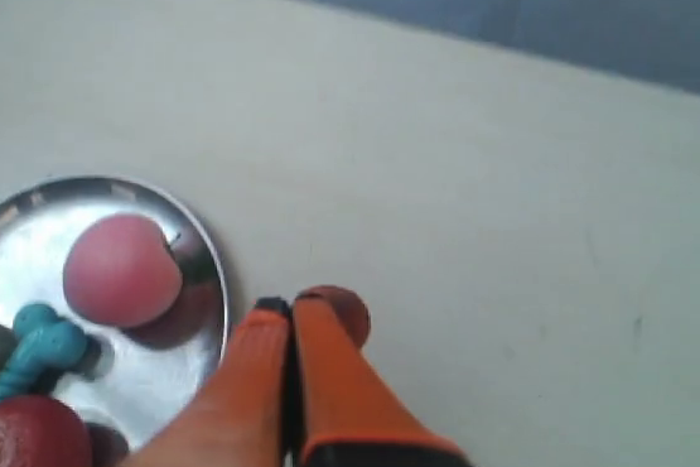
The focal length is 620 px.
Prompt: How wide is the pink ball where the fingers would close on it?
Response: Around 7.5 centimetres

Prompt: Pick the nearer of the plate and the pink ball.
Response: The pink ball

